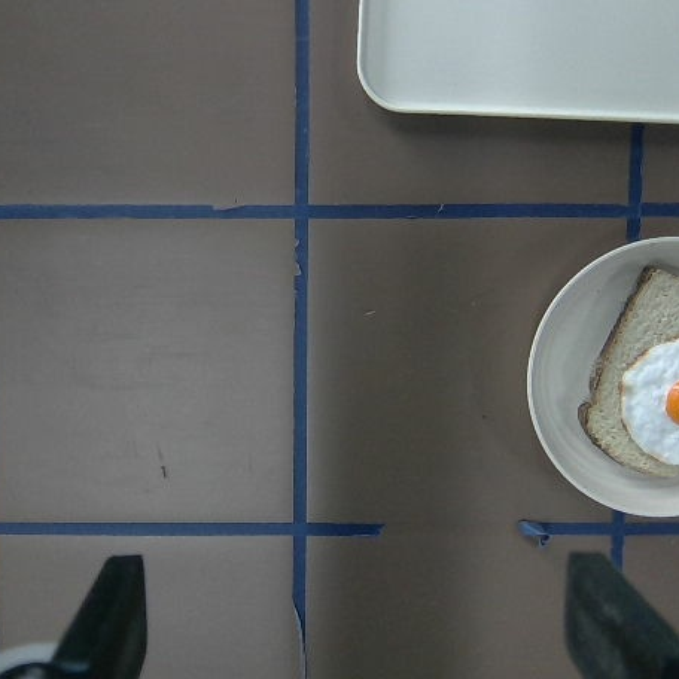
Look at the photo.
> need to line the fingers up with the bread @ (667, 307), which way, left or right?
right
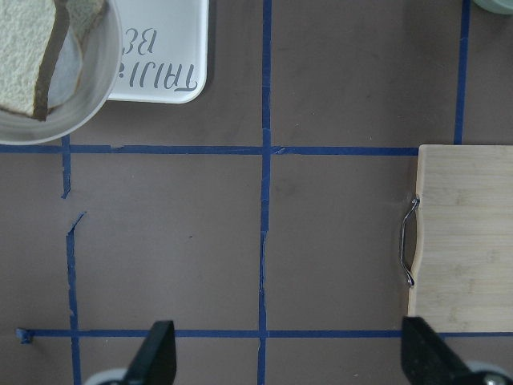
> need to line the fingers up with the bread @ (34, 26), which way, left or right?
left
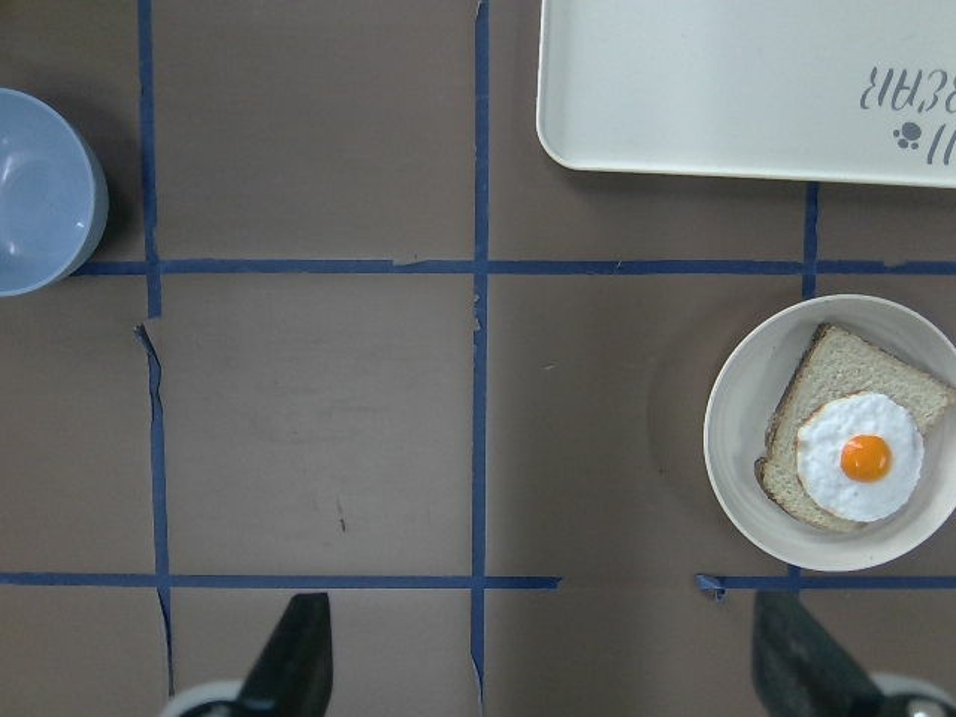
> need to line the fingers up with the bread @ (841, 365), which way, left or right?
right
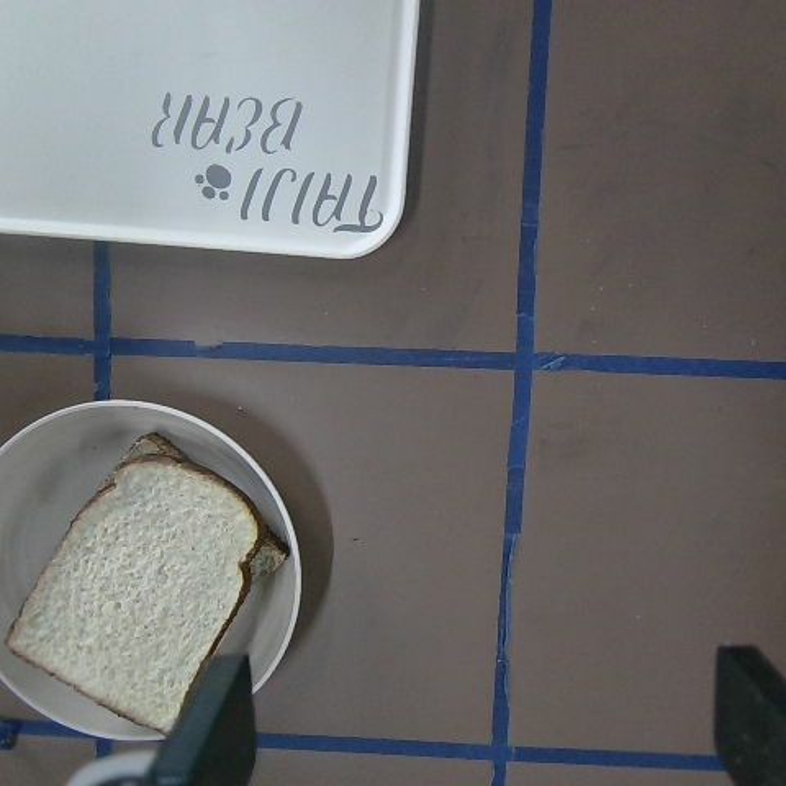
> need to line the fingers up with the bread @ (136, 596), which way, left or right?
left
